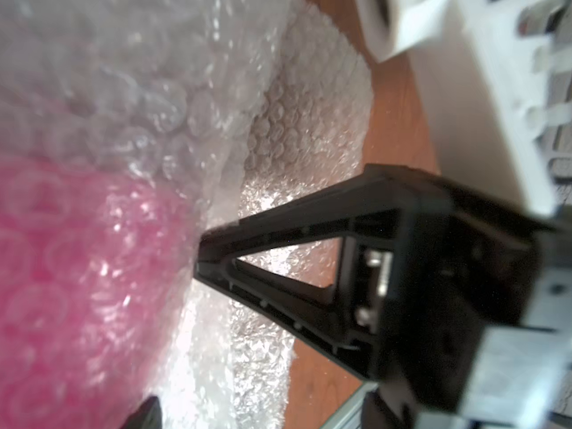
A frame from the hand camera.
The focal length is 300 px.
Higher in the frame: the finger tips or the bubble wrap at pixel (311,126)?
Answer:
The bubble wrap at pixel (311,126).
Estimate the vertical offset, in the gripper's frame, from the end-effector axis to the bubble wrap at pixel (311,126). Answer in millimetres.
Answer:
Up by 56 millimetres.
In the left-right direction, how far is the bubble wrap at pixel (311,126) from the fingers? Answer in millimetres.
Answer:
Right by 30 millimetres.
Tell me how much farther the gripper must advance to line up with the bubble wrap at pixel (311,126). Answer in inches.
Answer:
Around 5.6 inches.
